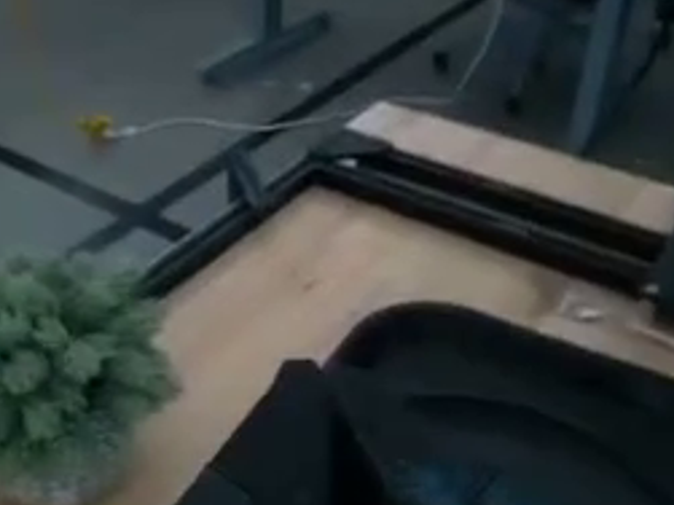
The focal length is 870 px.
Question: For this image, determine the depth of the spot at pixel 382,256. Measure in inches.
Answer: Close to 28.9 inches.

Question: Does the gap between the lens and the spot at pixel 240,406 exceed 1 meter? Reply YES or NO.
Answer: NO

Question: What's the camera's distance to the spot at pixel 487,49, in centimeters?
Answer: Maybe 311.1 centimeters.

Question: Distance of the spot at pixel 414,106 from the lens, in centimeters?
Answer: The camera is 294.6 centimeters from the spot at pixel 414,106.

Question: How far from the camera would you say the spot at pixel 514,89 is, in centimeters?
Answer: Maybe 286.1 centimeters.

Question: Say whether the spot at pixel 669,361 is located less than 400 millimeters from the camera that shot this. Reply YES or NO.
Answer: NO

